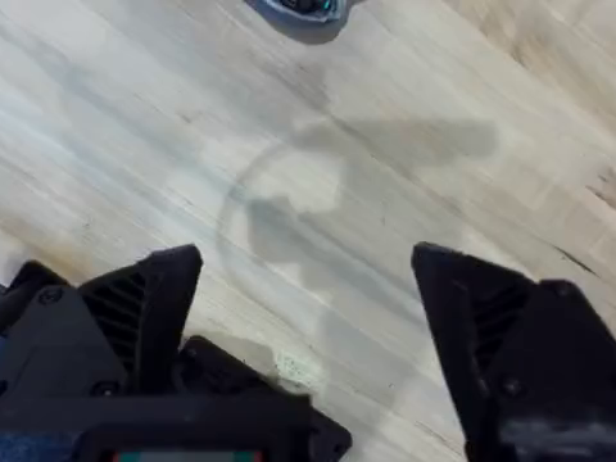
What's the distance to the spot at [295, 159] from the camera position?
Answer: 42.7 cm, roughly.
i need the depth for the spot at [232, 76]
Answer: Roughly 41.0 cm.
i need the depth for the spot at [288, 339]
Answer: I'd say 46.8 cm.
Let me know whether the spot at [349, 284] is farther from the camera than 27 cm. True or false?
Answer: true
